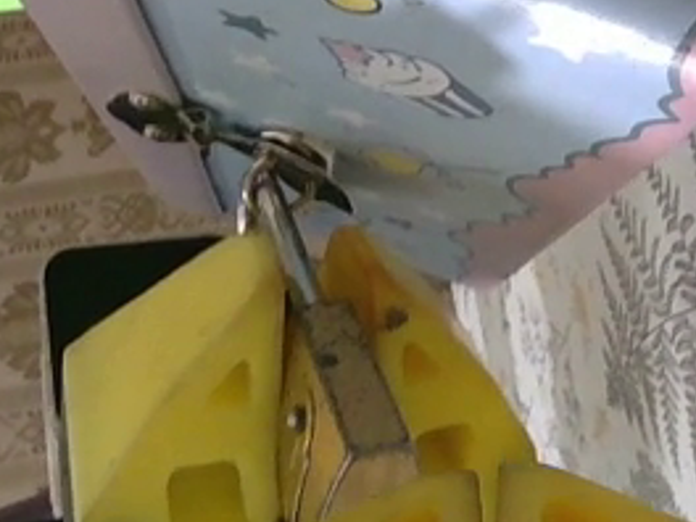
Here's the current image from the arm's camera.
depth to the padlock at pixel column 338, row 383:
11.7 centimetres.
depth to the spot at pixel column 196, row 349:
12.6 centimetres.
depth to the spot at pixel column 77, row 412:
13.8 centimetres.
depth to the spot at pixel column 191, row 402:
12.6 centimetres.
